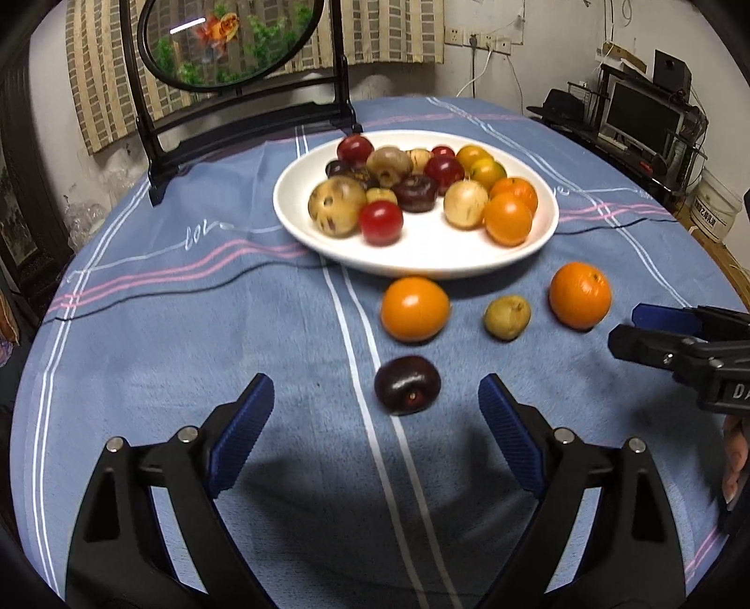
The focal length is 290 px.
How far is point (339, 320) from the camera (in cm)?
17.1
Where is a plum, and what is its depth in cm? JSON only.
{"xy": [407, 383], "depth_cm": 12.5}
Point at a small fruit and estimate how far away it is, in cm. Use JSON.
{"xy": [507, 317], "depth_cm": 14.7}
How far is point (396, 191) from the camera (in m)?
0.23
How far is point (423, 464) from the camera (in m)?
0.12
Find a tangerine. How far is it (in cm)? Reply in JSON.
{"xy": [581, 295], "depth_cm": 14.3}
